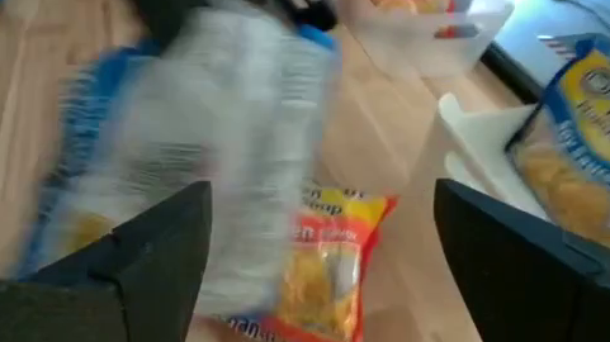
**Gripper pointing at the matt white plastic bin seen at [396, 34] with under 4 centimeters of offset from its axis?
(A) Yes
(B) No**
B

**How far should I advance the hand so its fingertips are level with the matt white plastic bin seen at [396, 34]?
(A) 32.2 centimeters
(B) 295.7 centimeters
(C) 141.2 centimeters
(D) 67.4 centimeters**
A

